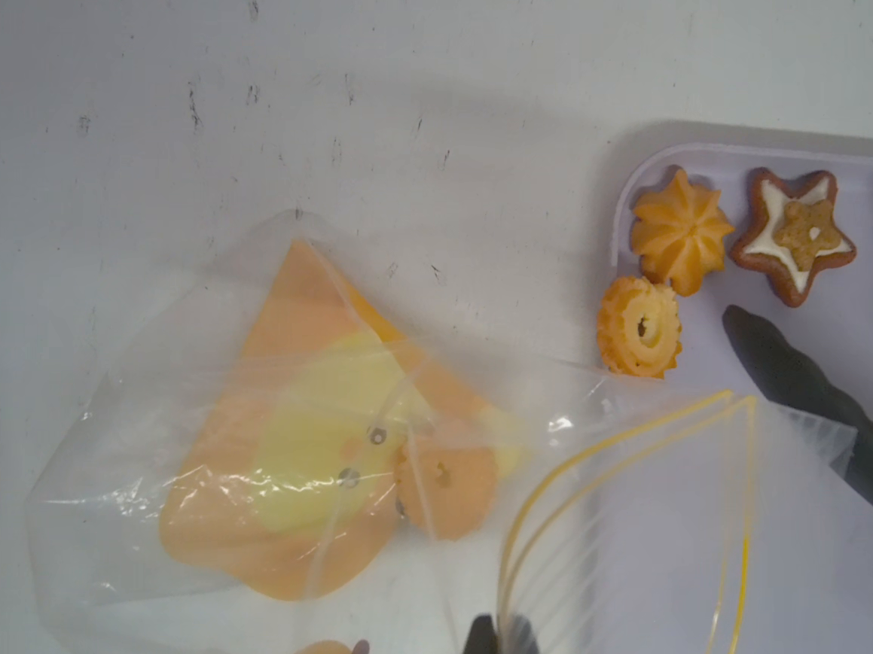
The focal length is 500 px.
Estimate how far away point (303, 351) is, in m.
0.199
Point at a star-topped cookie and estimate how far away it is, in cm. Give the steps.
Pixel: (793, 243)
Endpoints: (781, 299), (815, 173)
Apparent size = sqrt((815 - 781)**2 + (299 - 173)**2) = 131 px
Physical size ~ 5.4 cm
Depth = focal length * physical size / apparent size = 500 * 5.4 / 131 = 20.6 cm
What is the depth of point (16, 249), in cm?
19.9
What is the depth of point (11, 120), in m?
0.201
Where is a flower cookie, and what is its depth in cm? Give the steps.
Pixel: (638, 324)
Endpoints: (597, 327), (681, 327)
Apparent size = 681 - 597 = 84 px
Physical size ~ 3.6 cm
Depth = focal length * physical size / apparent size = 500 * 3.6 / 84 = 21.4 cm
